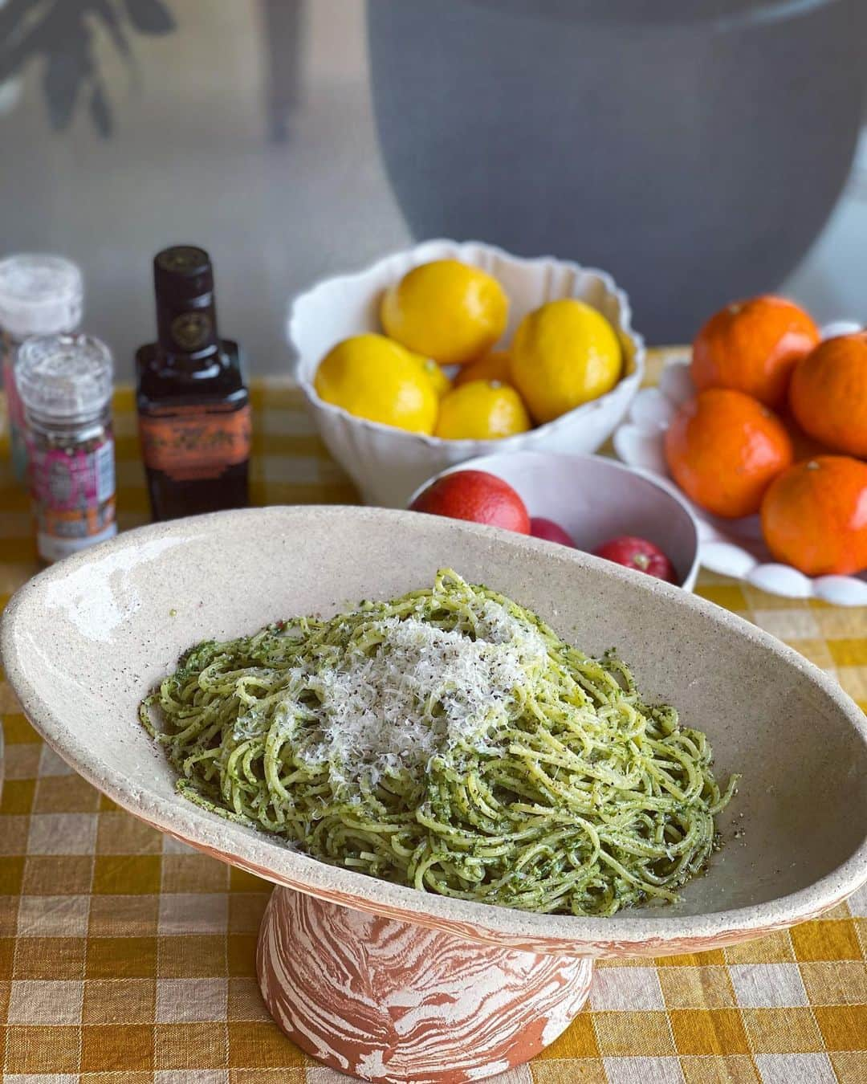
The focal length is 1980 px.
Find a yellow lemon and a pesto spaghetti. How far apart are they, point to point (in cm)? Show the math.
Yellow lemon: pixel (445, 311), depth ≈ 110.0 cm
Pesto spaghetti: pixel (448, 752), depth ≈ 78.9 cm
Difference in the image plane ≈ 21.2 cm
Depth difference = 110.0 - 78.9 = 31.1 cm
Straight-line distance = sqrt(difference in the image plane^2 + depth difference^2) = sqrt(21.2^2 + 31.1^2) = 37.6 cm
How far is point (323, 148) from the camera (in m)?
1.397
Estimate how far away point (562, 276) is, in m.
1.156
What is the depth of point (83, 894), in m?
0.904
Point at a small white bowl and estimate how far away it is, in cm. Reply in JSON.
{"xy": [417, 452], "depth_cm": 103.3}
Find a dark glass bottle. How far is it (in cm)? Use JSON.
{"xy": [192, 397], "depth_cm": 101.9}
